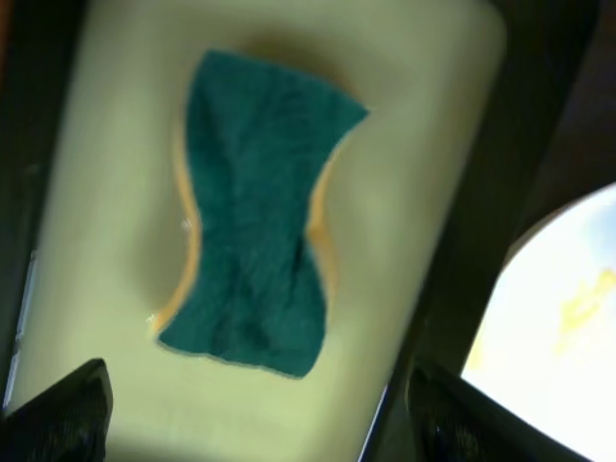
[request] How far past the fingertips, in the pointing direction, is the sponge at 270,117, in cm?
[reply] 8.3 centimetres
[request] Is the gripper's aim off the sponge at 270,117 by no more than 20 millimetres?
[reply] No
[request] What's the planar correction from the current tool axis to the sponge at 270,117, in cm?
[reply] Right by 0.4 centimetres; up by 4.3 centimetres
